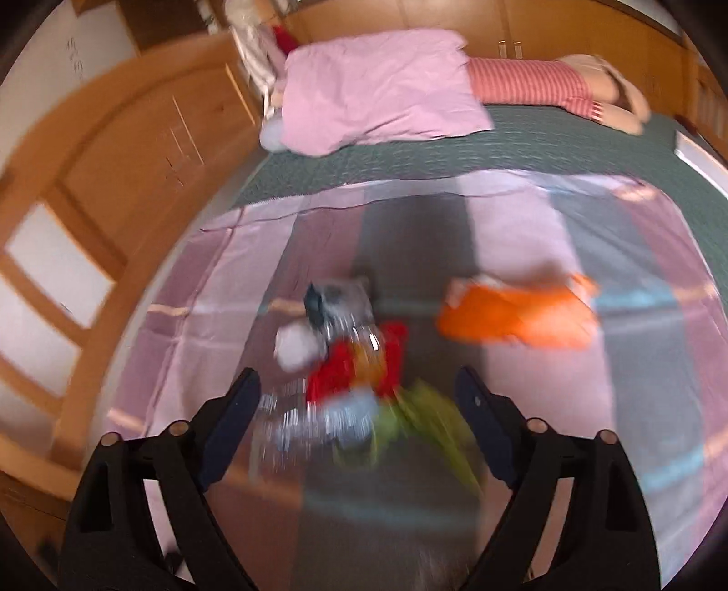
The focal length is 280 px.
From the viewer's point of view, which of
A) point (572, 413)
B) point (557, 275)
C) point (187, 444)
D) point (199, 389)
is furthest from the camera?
point (199, 389)

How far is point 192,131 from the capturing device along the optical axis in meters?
0.494

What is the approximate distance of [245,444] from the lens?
0.799ft

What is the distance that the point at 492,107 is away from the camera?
0.574 metres

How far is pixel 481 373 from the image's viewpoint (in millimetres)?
228

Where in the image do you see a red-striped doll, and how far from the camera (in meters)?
(528, 85), 0.494 meters

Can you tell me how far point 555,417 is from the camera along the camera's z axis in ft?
0.592

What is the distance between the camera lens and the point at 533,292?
0.700ft

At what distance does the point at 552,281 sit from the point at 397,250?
0.192 metres

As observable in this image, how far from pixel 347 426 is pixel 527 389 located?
0.162 meters

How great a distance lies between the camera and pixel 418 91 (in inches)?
19.40

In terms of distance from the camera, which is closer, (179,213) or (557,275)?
(557,275)

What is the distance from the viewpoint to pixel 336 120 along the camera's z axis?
537mm

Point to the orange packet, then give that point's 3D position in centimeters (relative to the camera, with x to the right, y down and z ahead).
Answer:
(519, 319), at (13.6, 2.0, 21.1)

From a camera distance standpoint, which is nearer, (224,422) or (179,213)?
(224,422)

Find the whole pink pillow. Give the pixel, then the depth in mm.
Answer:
[378, 87], 510 mm

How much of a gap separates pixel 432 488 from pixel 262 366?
0.217 m

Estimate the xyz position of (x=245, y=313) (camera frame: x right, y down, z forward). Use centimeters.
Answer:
(-15.3, 2.4, 35.3)

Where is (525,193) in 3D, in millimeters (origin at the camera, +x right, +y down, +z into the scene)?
(245, -150, 343)

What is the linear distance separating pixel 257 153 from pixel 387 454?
83.6cm
